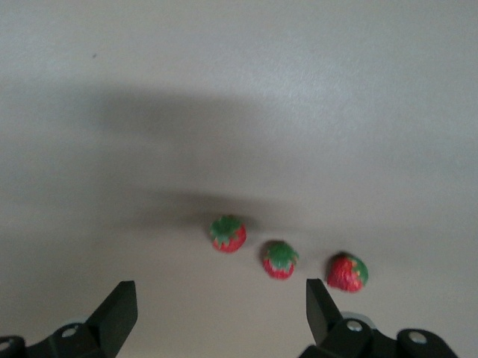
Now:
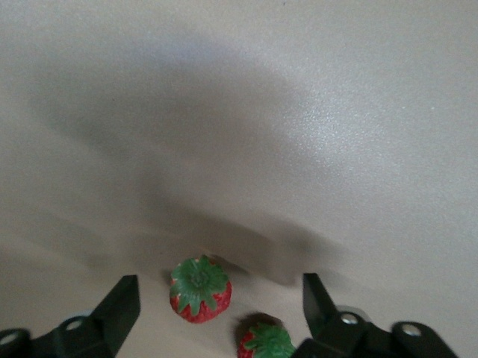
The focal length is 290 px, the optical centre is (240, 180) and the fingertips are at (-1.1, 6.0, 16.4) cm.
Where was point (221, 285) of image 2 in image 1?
[237, 226]
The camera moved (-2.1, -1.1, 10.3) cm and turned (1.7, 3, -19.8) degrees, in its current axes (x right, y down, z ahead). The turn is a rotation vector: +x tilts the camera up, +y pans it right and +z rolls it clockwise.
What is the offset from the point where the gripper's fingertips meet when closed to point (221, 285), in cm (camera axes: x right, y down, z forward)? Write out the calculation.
Match in image 1: (237, 226)
Lens distortion: small
Without the rotation = (237, 226) rotated by (-1.7, -3, 19.8) degrees = (205, 228)
Disparity in y = 228 − 285 = -57 px
Pixels from centre = 228 − 180 = 48 px
Depth = (focal length × move down − pixels from centre × move ahead) / disparity = (290 × (-1.1) − 48 × 10.3) / (-57) = (-319 − 494.4) / (-57) = -813.4 / (-57) = 14.3 cm
Right of the camera = (x − centre x) × depth / focal length = (221 − 240) × 14.3 / 290 = -0.9 cm
Down from the camera = (y − centre y) × depth / focal length = (285 − 180) × 14.3 / 290 = 5.2 cm
From the fingertips = (right, down, depth) − fingertips = (-0.9, 5.2, 14.3) − (-1.1, 6.0, 16.4) = (0.2, -0.8, -2.1) cm
If I closed now, would that point be between the fingertips? yes
